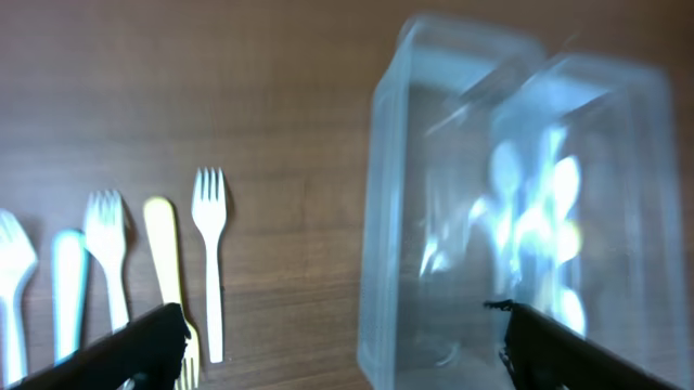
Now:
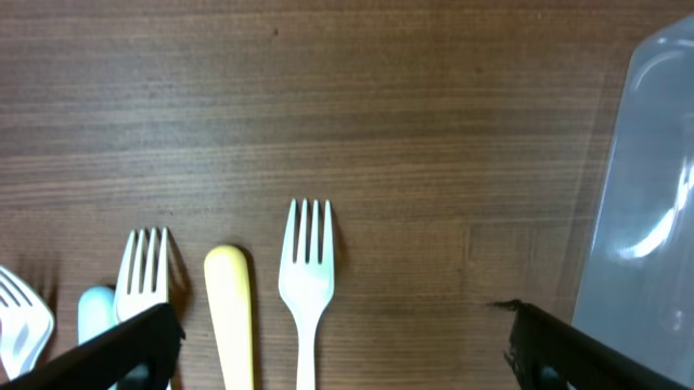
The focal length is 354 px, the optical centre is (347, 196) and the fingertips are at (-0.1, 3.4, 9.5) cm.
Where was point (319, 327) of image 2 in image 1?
[220, 246]
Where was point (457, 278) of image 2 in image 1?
[299, 211]
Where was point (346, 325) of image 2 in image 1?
[236, 244]
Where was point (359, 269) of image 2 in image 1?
[241, 209]
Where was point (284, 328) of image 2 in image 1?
[198, 249]
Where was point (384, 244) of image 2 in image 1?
[255, 193]
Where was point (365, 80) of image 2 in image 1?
[240, 105]
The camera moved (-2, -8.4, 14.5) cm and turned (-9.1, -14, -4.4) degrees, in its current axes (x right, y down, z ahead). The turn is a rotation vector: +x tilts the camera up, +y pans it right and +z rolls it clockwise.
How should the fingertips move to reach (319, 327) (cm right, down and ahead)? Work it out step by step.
Match in image 1: (220, 246)
Lens distortion: small
Corrected for the turn = (220, 246) rotated by (9.1, 14, 4.4) degrees = (311, 182)
Parallax in y = 182 - 327 = -145 px
Pixels from centre = 182 - 196 = -14 px
Depth = (focal length × move down - pixels from centre × move ahead) / parallax = (354 × (-8.4) - (-14) × 14.5) / (-145) = (-2973.6 - (-203)) / (-145) = -2770.6 / (-145) = 19.1 cm
Right of the camera = (x - centre x) × depth / focal length = (319 - 347) × 19.1 / 354 = -1.5 cm
Down from the camera = (y - centre y) × depth / focal length = (327 - 196) × 19.1 / 354 = 7.1 cm
From the fingertips = (right, down, depth) - fingertips = (-1.5, 7.1, 19.1) - (-0.1, 3.4, 9.5) = (-1.4, 3.7, 9.6) cm
Would the fingertips close on that exact spot? no
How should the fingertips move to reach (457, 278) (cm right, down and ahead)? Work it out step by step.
Match in image 1: (299, 211)
Lens distortion: small
Corrected for the turn = (299, 211) rotated by (9.1, 14, 4.4) degrees = (387, 154)
Parallax in y = 154 - 278 = -124 px
Pixels from centre = 154 - 196 = -42 px
Depth = (focal length × move down - pixels from centre × move ahead) / parallax = (354 × (-8.4) - (-42) × 14.5) / (-124) = (-2973.6 - (-609)) / (-124) = -2364.6 / (-124) = 19.1 cm
Right of the camera = (x - centre x) × depth / focal length = (457 - 347) × 19.1 / 354 = 5.9 cm
Down from the camera = (y - centre y) × depth / focal length = (278 - 196) × 19.1 / 354 = 4.4 cm
From the fingertips = (right, down, depth) - fingertips = (5.9, 4.4, 19.1) - (-0.1, 3.4, 9.5) = (6.0, 1.0, 9.6) cm
Would the fingertips close on that exact spot? no
